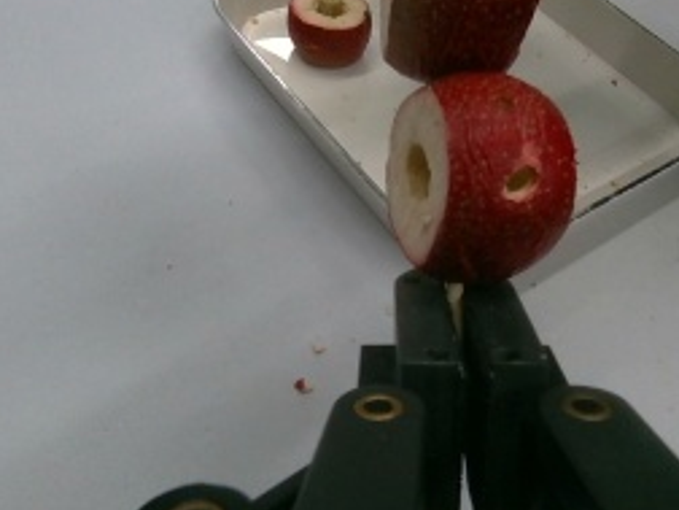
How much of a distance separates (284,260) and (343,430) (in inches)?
3.93

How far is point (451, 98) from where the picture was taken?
82mm

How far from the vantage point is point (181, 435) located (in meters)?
0.131

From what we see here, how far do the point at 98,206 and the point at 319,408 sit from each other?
8.4 cm

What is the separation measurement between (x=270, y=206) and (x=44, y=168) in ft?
0.211

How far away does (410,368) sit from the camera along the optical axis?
0.247 feet

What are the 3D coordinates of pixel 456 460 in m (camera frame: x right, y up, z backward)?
(0.016, -0.027, -0.075)

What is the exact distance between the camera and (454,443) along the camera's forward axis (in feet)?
0.246

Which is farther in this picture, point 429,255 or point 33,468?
point 33,468

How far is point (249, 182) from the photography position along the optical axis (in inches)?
7.05

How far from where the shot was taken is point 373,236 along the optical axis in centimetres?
17.1

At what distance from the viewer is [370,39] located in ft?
0.743

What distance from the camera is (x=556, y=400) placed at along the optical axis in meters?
0.067

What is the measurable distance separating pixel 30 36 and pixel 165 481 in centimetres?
16.2

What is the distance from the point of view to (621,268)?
0.174 m

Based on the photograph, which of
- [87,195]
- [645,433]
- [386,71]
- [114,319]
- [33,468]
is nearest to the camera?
[645,433]

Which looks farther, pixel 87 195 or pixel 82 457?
pixel 87 195

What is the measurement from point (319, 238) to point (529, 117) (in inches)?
3.74

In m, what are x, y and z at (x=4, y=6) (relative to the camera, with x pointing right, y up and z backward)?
(-0.116, 0.086, -0.217)

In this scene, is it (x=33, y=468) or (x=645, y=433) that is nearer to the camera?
(x=645, y=433)

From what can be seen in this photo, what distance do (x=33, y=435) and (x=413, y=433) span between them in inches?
3.88

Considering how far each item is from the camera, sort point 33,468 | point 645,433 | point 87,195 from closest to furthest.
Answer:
point 645,433
point 33,468
point 87,195

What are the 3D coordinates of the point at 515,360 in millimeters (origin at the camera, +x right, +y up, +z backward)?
(23, -13, -73)
